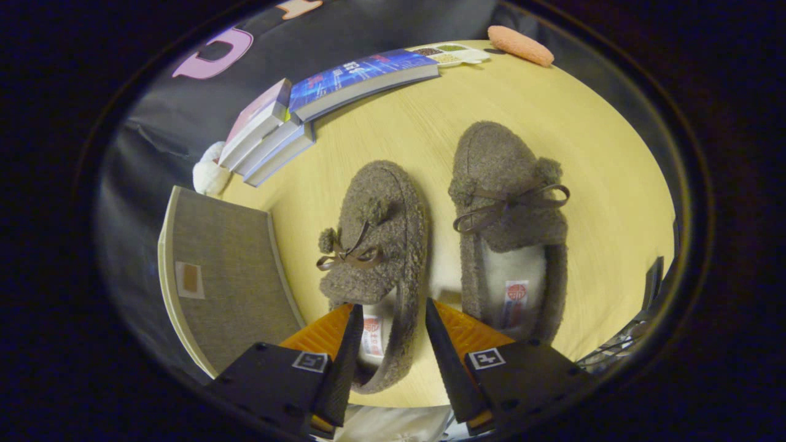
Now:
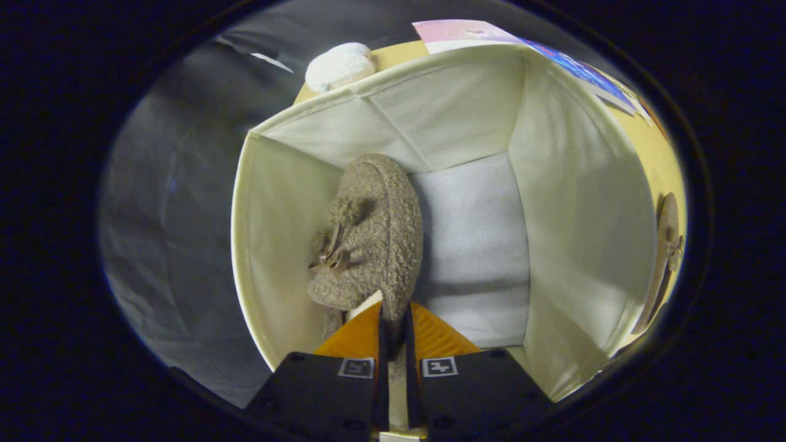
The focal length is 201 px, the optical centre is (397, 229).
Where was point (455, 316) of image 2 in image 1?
hidden
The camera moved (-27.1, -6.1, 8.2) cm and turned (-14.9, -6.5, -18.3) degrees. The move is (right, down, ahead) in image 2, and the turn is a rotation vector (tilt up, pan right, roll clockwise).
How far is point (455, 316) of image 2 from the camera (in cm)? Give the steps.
In image 1: hidden, so can't triangulate
Depth ~ 18.9 cm
